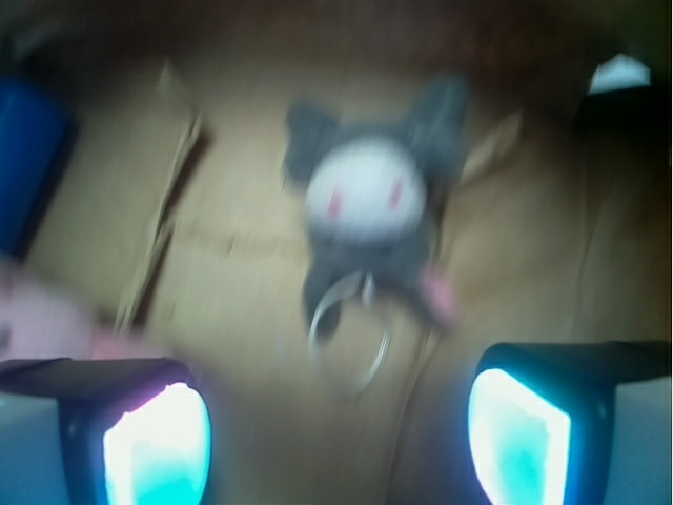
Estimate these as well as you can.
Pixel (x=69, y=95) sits 12.3 cm from the camera.
